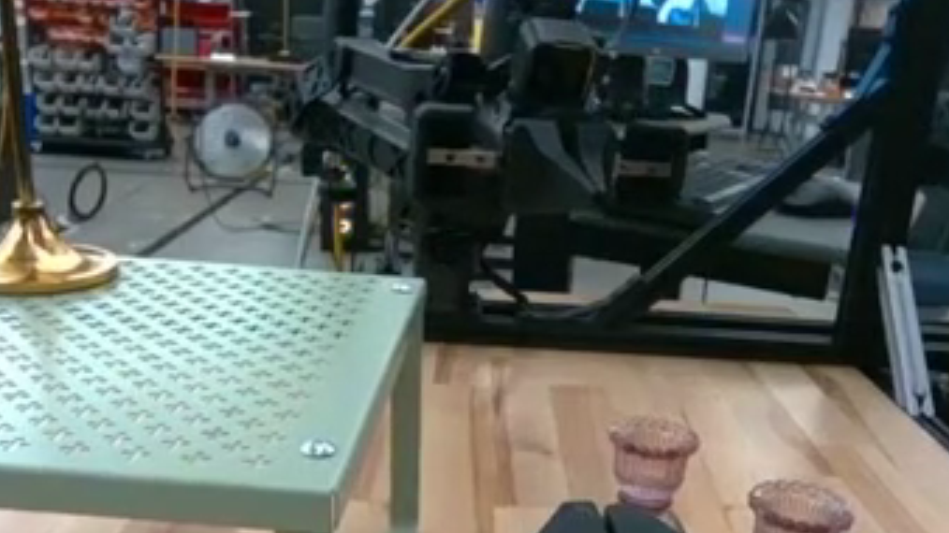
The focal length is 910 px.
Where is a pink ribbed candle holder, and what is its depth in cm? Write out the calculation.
Position in the image: (655, 441)
Opposite edges: (615, 459), (683, 476)
Apparent span = sqrt((683 - 615)^2 + (476 - 459)^2) = 70 px
Actual span ≈ 2.9 cm
Distance from the camera = focal length * actual span / apparent span = 910 * 2.9 / 70 = 37.7 cm
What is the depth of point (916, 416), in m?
0.65
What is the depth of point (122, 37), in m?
3.65
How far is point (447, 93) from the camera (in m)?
0.63
